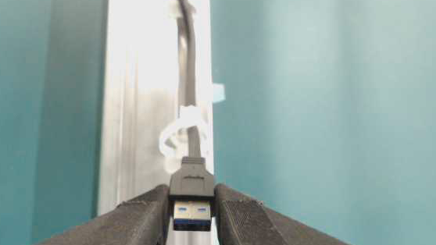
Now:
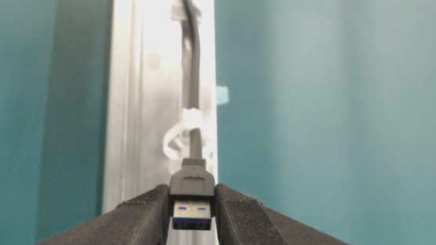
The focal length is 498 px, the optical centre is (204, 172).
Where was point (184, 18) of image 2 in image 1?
[180, 15]
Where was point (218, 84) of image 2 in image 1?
[214, 82]
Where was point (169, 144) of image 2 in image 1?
[165, 142]
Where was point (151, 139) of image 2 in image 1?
[146, 138]
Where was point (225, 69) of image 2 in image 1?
[221, 68]
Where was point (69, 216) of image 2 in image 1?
[64, 216]
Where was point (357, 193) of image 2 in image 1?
[354, 190]
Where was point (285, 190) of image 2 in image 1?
[282, 188]
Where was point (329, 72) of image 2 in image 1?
[325, 70]
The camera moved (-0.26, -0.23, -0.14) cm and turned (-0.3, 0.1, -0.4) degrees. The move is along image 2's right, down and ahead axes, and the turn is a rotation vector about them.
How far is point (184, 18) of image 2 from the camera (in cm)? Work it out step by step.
Match in image 1: (180, 15)
Lens distortion: small
Corrected for the turn = (180, 15) rotated by (0.3, -0.1, 0.4) degrees = (180, 12)
Shift in y = 12 − 18 = -6 px, too small to triangulate
Depth ≈ 28.9 cm
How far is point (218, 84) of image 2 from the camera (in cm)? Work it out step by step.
Match in image 1: (214, 82)
Lens distortion: small
Corrected for the turn = (214, 82) rotated by (0.3, -0.1, 0.4) degrees = (214, 79)
Shift in y = 79 − 84 = -5 px, too small to triangulate
Depth ≈ 31.0 cm
